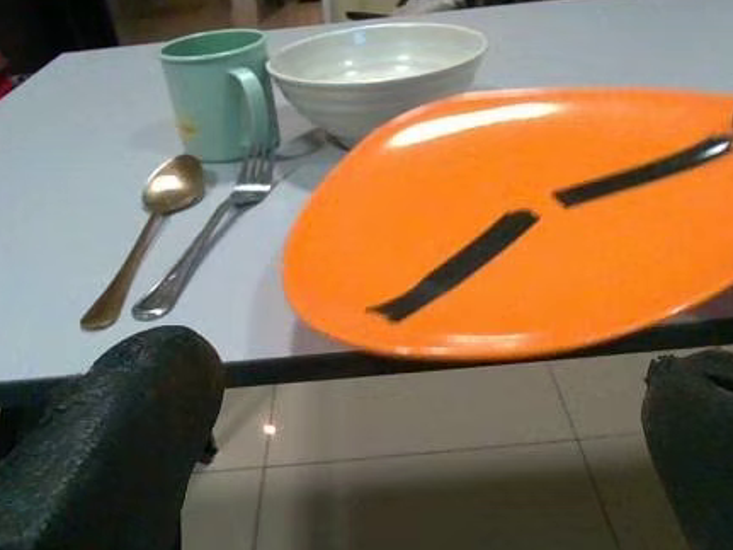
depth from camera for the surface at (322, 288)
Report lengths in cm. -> 29.2cm
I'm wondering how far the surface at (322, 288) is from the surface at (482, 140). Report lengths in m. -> 0.155m
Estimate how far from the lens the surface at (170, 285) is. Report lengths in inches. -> 14.4in
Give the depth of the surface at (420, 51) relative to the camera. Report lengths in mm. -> 548mm
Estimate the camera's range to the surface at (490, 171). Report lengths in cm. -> 37.0cm
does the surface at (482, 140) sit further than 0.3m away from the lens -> Yes
